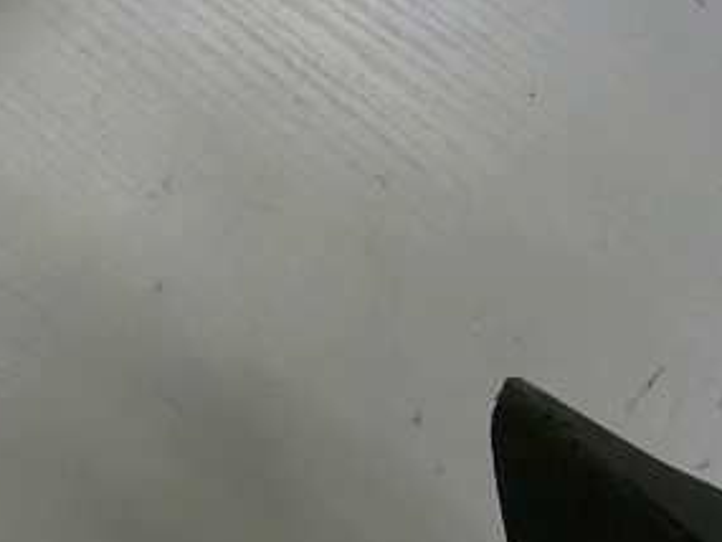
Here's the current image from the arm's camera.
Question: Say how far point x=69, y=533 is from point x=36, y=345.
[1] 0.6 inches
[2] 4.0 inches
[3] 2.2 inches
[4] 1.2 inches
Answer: [3] 2.2 inches

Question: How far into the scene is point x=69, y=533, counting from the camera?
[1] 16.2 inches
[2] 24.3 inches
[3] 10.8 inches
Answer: [3] 10.8 inches

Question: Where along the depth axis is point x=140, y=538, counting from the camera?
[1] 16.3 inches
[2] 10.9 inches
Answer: [2] 10.9 inches

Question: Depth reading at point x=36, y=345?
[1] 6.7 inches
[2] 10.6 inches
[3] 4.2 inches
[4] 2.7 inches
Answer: [2] 10.6 inches

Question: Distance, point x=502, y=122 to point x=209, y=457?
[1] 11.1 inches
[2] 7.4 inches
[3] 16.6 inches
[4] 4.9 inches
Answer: [4] 4.9 inches

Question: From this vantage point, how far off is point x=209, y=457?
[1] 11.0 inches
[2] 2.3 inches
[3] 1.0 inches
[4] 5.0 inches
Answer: [1] 11.0 inches

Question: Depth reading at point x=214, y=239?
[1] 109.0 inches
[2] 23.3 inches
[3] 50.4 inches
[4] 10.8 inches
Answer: [4] 10.8 inches

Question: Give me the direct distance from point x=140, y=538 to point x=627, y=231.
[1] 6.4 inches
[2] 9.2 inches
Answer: [1] 6.4 inches

